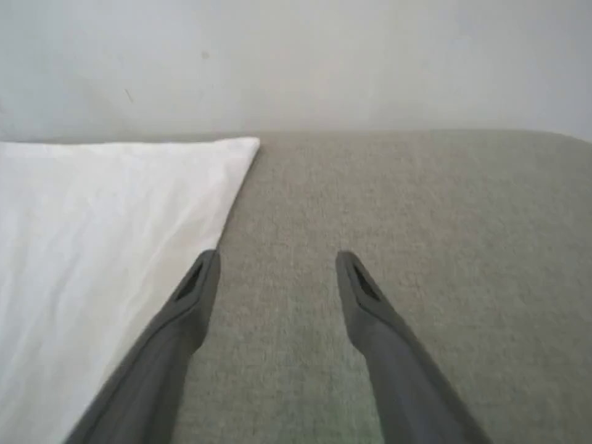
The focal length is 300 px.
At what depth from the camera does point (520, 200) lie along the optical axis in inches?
8.68

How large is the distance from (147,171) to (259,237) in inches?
4.86

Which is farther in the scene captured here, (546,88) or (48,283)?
(546,88)

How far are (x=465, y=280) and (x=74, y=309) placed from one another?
209mm

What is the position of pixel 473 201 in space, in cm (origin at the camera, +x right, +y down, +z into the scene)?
(12.2, -1.4, 21.7)

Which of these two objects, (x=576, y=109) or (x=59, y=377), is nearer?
(x=59, y=377)

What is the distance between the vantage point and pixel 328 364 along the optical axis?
0.447 feet

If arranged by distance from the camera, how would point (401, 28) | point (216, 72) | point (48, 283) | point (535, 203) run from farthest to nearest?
point (216, 72) > point (401, 28) > point (535, 203) > point (48, 283)

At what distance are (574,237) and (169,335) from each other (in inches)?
9.42

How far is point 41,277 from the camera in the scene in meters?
0.165

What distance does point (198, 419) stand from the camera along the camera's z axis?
12.0cm

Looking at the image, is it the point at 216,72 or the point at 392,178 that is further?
the point at 216,72

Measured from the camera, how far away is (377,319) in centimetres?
8.0

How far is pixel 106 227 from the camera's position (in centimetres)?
19.3

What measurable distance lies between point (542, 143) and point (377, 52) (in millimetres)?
195

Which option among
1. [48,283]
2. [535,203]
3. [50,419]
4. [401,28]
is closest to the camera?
[50,419]

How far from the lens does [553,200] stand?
0.222 metres

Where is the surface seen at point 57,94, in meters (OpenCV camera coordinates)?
(-0.347, -0.186, 0.413)

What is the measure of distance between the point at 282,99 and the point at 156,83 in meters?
0.171

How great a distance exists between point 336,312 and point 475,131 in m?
0.249

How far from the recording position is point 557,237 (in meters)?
0.194

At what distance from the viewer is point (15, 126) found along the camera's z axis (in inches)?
17.91

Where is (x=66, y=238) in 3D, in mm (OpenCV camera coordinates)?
(-148, 11, 186)
